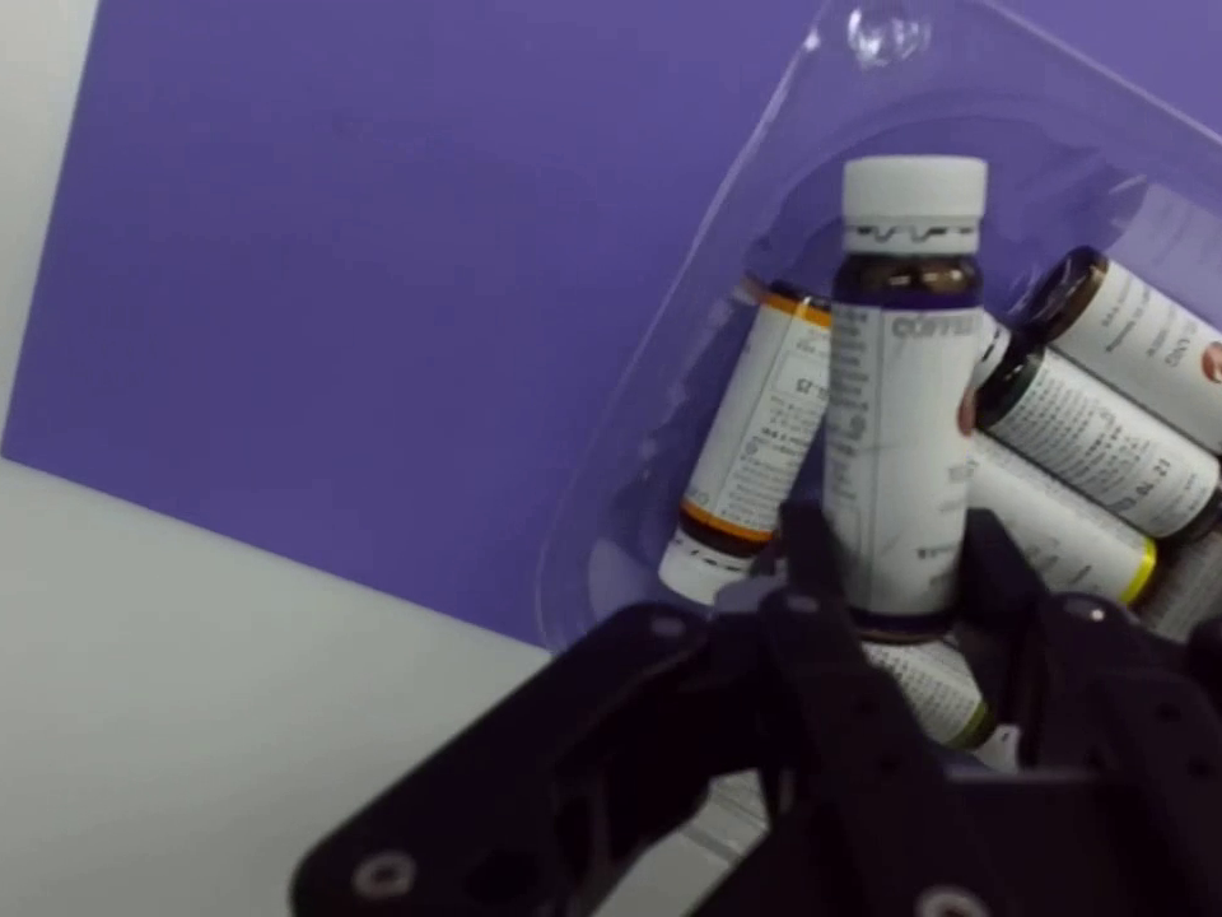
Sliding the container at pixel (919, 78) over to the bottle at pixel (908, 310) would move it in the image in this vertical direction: down.
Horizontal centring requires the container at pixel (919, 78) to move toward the left.
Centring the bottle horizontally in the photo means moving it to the left.
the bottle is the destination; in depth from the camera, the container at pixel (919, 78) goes closer
